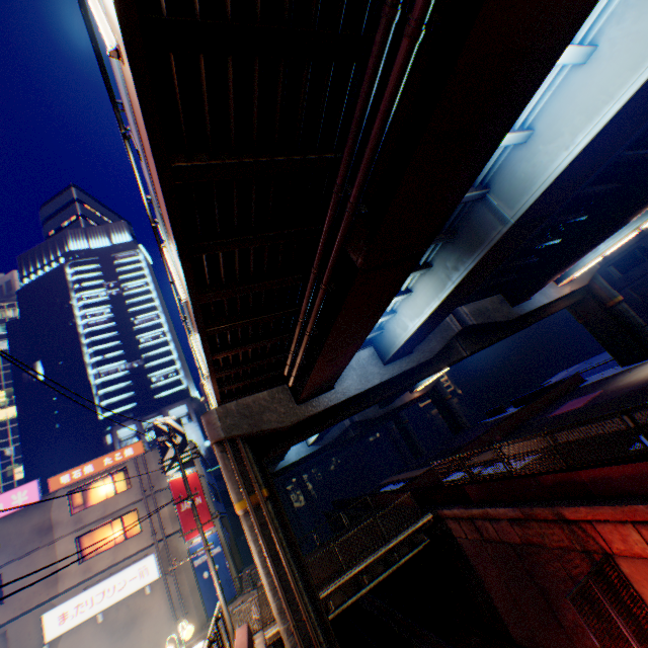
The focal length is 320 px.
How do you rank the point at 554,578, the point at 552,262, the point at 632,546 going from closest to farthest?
the point at 632,546 < the point at 554,578 < the point at 552,262

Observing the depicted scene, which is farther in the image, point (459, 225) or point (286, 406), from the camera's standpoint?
point (286, 406)

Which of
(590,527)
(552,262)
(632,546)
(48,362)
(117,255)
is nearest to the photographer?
(632,546)

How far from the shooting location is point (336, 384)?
17.1 meters

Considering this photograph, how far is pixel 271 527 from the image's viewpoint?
1359 cm

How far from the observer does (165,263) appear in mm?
10008

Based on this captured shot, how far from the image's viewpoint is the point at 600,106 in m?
6.96

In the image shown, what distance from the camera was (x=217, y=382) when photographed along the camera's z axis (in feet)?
42.4

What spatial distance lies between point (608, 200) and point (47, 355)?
7009 centimetres

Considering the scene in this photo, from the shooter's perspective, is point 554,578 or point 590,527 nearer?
point 590,527

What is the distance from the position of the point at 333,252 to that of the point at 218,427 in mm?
11099

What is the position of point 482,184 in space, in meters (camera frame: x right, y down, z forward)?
(4.79, -4.21, 9.79)

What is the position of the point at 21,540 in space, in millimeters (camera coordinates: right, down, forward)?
(-19123, 13677, 20500)

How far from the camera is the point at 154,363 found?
55219 millimetres

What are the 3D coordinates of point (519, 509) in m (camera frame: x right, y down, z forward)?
(7.09, 6.72, 11.72)

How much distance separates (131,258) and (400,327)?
216 feet

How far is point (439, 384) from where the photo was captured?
49156mm

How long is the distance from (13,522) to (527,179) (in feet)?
107

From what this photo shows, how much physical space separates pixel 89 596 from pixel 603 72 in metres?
32.4

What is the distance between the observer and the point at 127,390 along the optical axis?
52250mm

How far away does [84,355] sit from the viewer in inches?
2108

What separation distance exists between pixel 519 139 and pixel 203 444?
177ft
